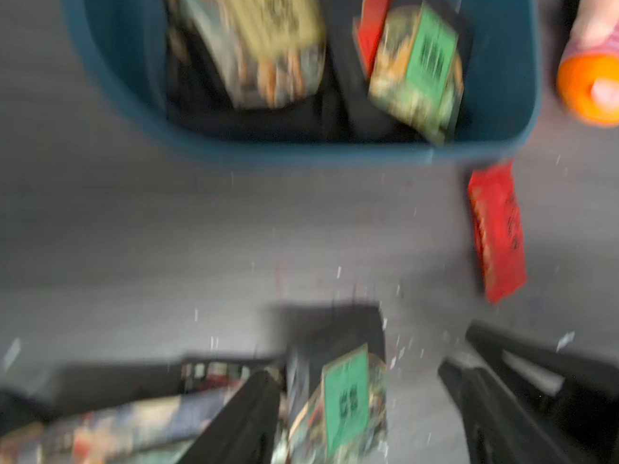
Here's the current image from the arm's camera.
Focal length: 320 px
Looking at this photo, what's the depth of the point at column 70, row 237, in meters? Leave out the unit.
0.165
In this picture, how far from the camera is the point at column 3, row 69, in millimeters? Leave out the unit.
154
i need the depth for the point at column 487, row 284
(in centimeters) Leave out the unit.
24.9
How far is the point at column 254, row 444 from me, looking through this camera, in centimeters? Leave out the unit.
8.5
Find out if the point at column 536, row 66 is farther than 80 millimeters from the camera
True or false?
true
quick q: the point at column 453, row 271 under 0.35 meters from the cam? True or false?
true
